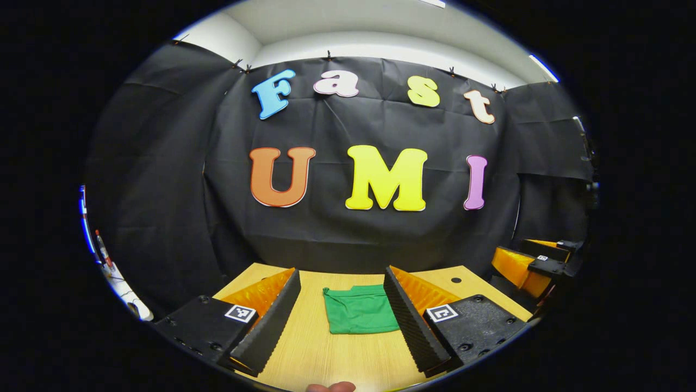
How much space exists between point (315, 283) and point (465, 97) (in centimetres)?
136.5

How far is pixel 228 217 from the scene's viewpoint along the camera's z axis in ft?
2.236

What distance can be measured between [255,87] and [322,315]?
1259mm

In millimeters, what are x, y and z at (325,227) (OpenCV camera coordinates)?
(-89, 133, 710)

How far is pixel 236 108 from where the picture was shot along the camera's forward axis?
67.7cm

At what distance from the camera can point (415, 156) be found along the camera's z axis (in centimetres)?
69.8

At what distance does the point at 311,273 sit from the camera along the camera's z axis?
0.698 meters

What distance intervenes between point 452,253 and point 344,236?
1.752ft

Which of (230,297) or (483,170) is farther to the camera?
(483,170)

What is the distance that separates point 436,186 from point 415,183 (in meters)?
0.107

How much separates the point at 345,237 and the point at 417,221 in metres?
0.320

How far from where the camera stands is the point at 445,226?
0.687 m

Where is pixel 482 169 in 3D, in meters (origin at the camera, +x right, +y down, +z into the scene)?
(0.661, -0.169, 0.649)

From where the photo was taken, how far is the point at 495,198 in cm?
64.1

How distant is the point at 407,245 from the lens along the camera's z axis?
711mm

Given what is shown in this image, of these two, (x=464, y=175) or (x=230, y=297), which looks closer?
(x=230, y=297)

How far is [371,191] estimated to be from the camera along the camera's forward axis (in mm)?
712

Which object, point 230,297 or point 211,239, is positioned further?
point 211,239

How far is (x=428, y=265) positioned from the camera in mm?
712

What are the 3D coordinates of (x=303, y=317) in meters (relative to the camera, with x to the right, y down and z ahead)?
(-0.129, 0.395, 0.390)

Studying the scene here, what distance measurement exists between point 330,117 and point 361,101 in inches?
6.98
